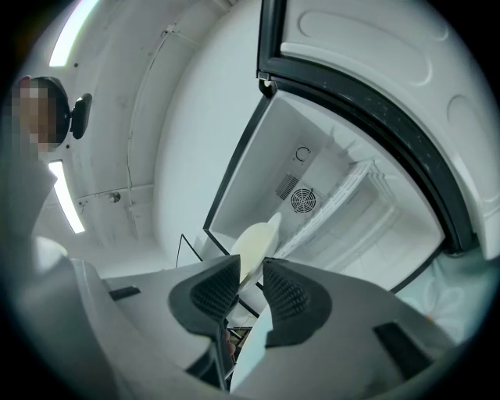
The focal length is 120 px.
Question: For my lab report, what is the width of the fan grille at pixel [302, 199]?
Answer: ~79mm

